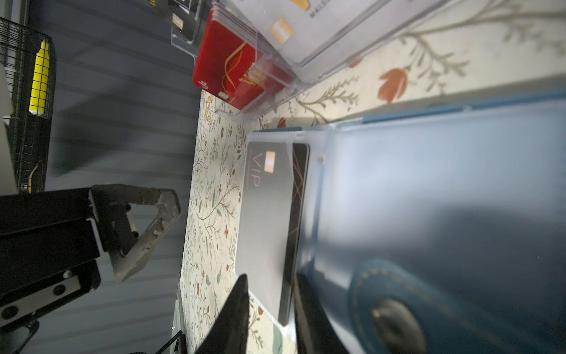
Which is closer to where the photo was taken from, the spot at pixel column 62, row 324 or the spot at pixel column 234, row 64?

The spot at pixel column 234, row 64.

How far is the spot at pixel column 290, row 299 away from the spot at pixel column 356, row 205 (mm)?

56 mm.

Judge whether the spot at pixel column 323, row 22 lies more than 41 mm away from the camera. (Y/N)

Y.

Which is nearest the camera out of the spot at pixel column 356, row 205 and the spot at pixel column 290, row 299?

The spot at pixel column 356, row 205.

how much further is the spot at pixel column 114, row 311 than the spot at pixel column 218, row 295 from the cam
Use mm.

306 mm.

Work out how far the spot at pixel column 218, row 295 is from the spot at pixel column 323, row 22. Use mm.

261 mm.

